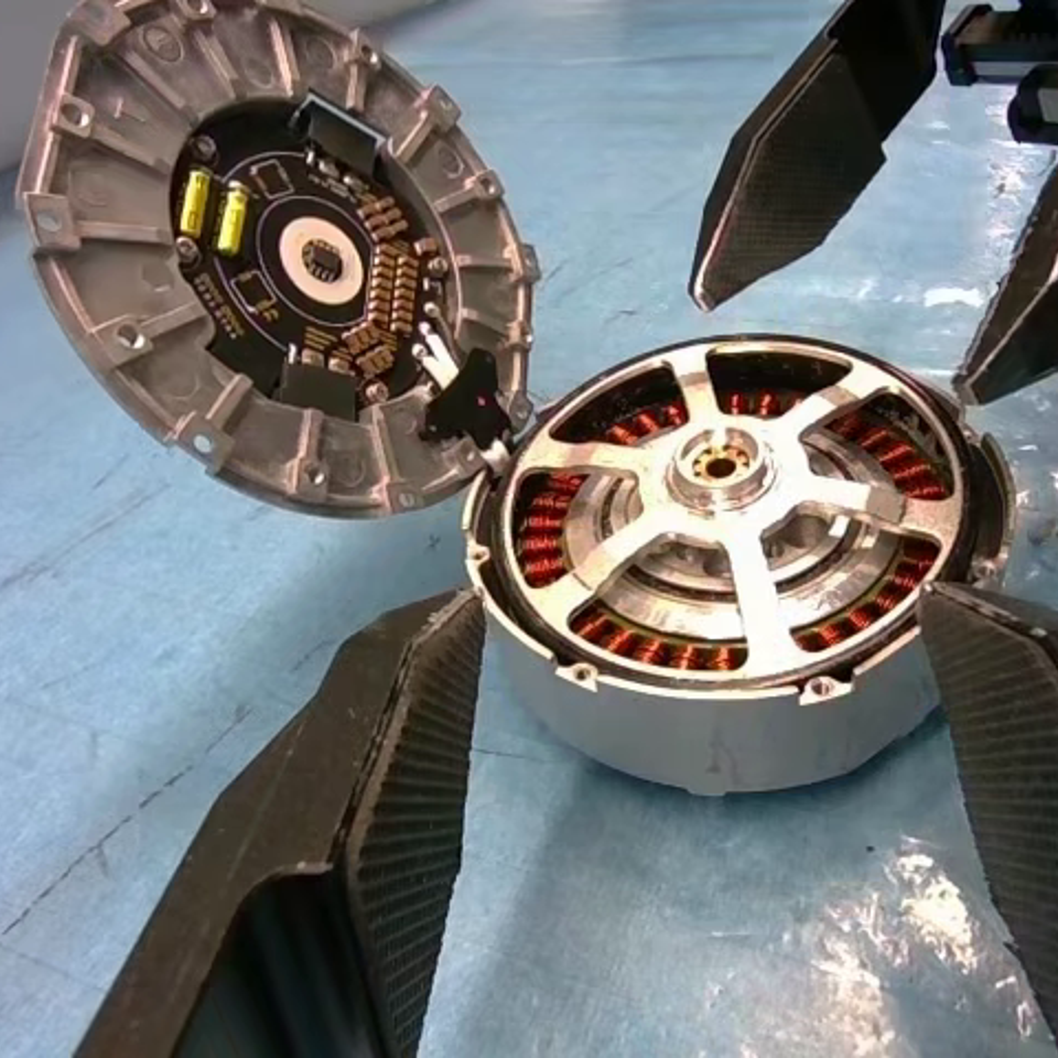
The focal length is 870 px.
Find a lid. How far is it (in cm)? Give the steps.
Pixel: (283, 258)
Opposite edges: (34, 257), (534, 257)
Size in the image = 534 − 34 = 500 px
Actual size ≈ 8.7 cm
Distance from the camera = focal length × actual size / size in the image = 870 × 8.7 / 500 = 15.1 cm
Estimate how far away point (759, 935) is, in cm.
12.8
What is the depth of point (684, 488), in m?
0.146
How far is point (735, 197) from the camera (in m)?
0.155
